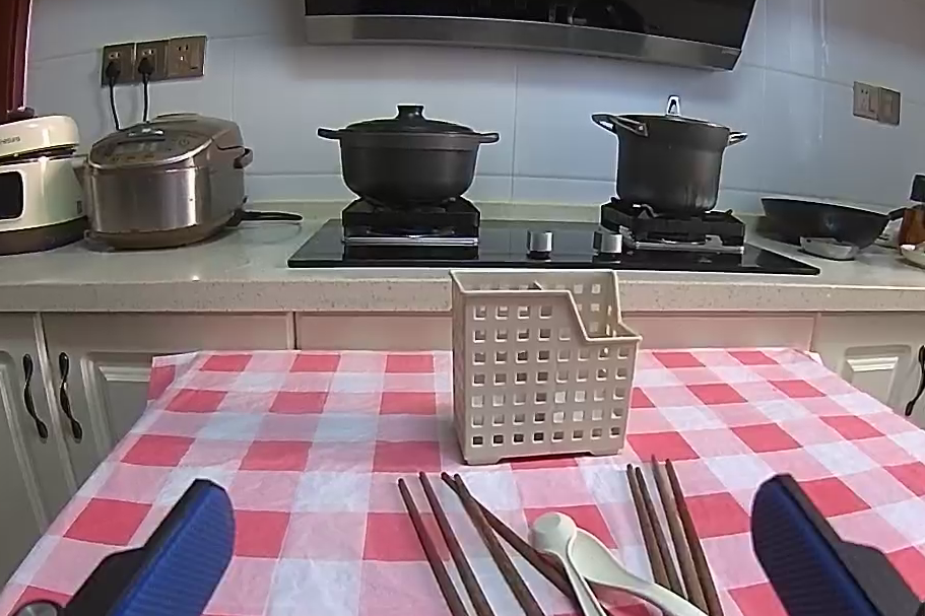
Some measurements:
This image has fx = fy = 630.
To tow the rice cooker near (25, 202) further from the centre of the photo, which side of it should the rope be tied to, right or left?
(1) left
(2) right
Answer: (1)
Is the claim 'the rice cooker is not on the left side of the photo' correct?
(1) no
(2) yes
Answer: (1)
